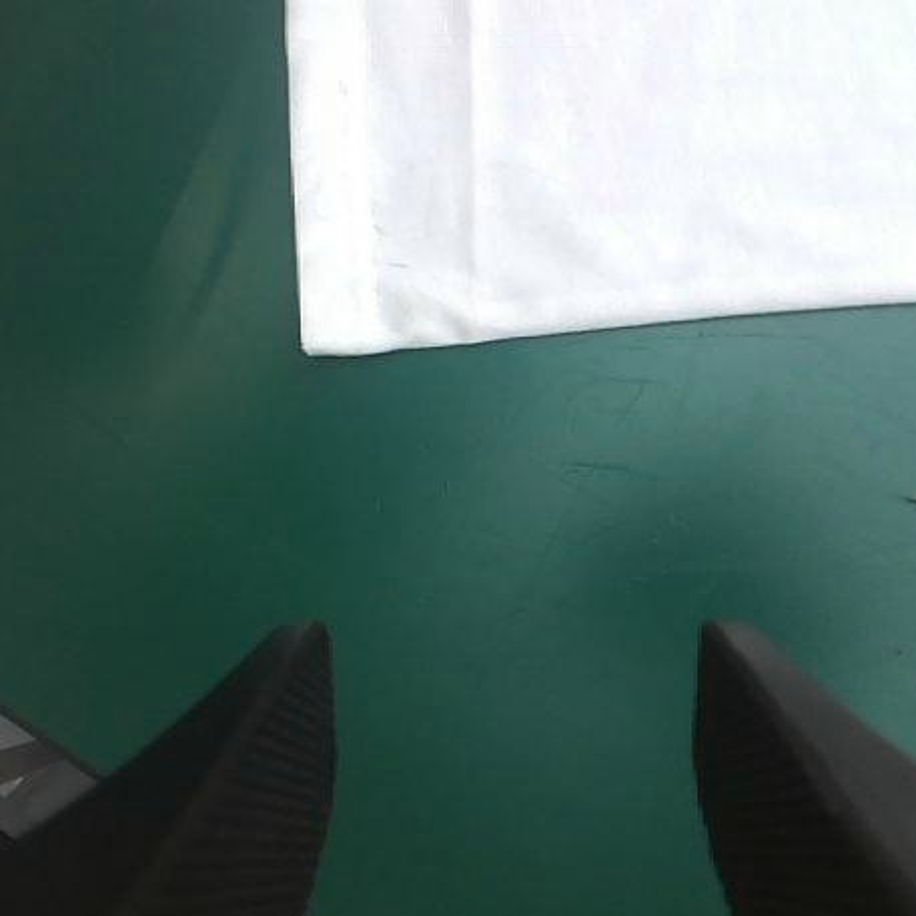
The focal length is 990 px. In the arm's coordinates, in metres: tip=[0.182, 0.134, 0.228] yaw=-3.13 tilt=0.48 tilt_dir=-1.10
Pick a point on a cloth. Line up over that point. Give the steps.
Cloth: at (518, 169)
Spot straight below the gripper: (622, 590)
Error right in the image ≈ -0.029 m
Error up in the image ≈ 0.115 m
Image right, in the arm's axes = (cos(yaw), sin(yaw)) = (cos(-3.13), sin(-3.13)) = (-1.000, -0.012)
Image up, in the arm's axes = (-sin(yaw), cos(yaw)) = (0.012, -1.000)
Move = error right × image right + error up × image up = -0.029 × (-1.000, -0.012) + 0.115 × (0.012, -1.000) = (0.030, -0.115) m
Target = tip + move = (0.182, 0.134) + (0.030, -0.115) = (0.212, 0.019) m
Distance to move = √(0.030² + (-0.115)²) = 0.119 m
Already lined up (within 0.02 m)? 0.119 ≥ 0.02, so no
